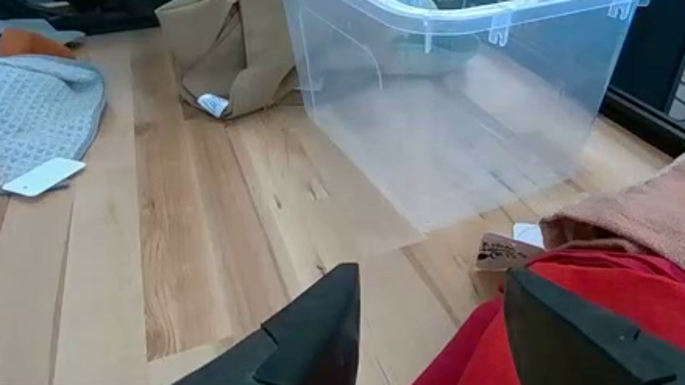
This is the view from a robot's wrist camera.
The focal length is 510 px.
**Depth to the point at (x=682, y=117), please. Use inches. Digits only.**
81.8

**Let me check the distance from the point at (x=565, y=94) to the point at (x=489, y=363). Use inches. Digits only.**
8.1

**From the point at (x=578, y=351), how far is the point at (x=389, y=53) in inches? Digits only.**
9.3

**Tell me the distance from the viewpoint to the point at (x=489, y=363). Use inches. Digits only.**
7.1

**The point at (x=565, y=94) is how far from the camera in inches? Digits only.**
12.4

**I need to know if the point at (x=578, y=351) is closer than 1.5 in to the camera.**
no

**camera to the point at (x=130, y=100) distance pls
Use inches. Digits only.**
20.2

